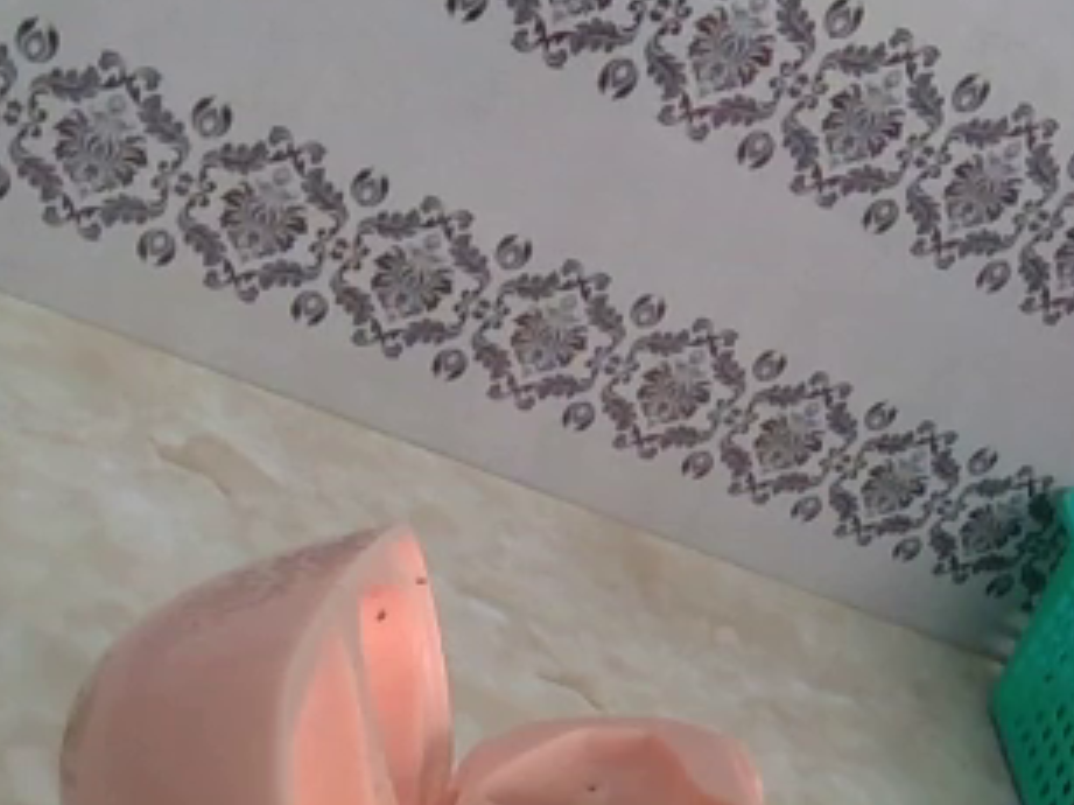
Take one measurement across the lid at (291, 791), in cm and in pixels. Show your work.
Physical size ≈ 2.2 cm
Edge pixels: (64, 791), (446, 791)
Size in the image = 446 - 64 = 382 px
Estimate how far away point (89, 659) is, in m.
0.408
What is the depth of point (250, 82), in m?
0.472
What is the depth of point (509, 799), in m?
0.081
